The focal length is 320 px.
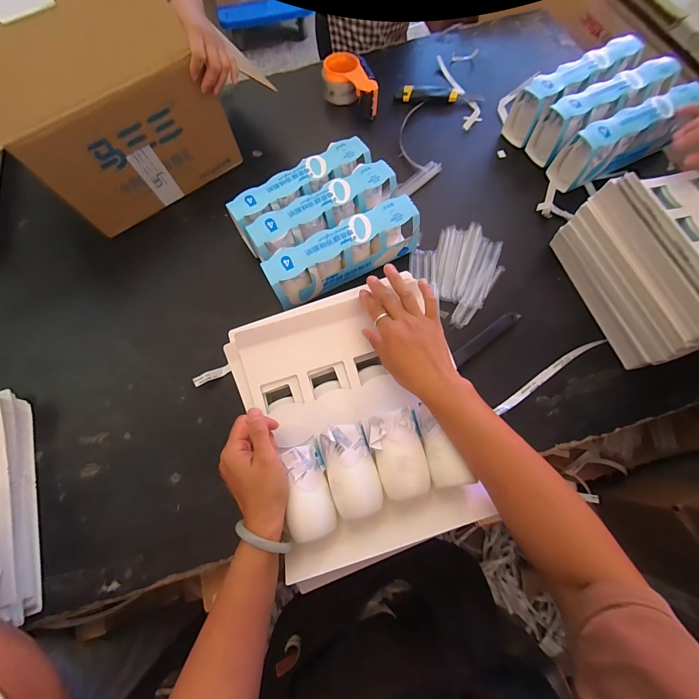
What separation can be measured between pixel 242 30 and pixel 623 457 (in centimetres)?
255.5

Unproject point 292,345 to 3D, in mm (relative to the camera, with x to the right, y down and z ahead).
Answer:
(-76, -6, 430)

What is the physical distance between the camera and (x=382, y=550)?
1.184 ft

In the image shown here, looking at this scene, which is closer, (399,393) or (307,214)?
(399,393)

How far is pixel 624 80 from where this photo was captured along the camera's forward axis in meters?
0.590

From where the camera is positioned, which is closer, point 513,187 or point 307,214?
point 307,214

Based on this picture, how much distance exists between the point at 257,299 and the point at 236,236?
14.5cm

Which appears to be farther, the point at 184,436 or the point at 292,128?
the point at 292,128

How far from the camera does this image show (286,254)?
1.667ft

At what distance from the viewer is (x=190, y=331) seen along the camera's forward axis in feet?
1.933

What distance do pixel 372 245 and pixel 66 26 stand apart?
542 mm

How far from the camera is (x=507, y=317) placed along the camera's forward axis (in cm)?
55.1

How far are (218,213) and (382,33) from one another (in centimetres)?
66.5

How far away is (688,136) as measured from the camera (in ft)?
1.585

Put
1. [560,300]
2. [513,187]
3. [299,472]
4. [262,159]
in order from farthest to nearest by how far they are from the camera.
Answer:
1. [262,159]
2. [513,187]
3. [560,300]
4. [299,472]

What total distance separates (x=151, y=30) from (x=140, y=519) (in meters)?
0.758

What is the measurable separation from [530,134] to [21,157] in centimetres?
87.8

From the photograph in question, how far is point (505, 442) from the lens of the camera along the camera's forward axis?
1.034 feet

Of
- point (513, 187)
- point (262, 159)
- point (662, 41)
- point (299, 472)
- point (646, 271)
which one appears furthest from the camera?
point (662, 41)

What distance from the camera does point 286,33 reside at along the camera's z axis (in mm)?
1846

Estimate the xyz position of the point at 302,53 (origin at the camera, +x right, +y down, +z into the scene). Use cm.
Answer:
(-28.1, -177.6, 192.5)

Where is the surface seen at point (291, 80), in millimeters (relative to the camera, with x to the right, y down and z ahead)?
(-126, -584, 697)

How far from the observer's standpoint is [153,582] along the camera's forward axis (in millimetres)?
462
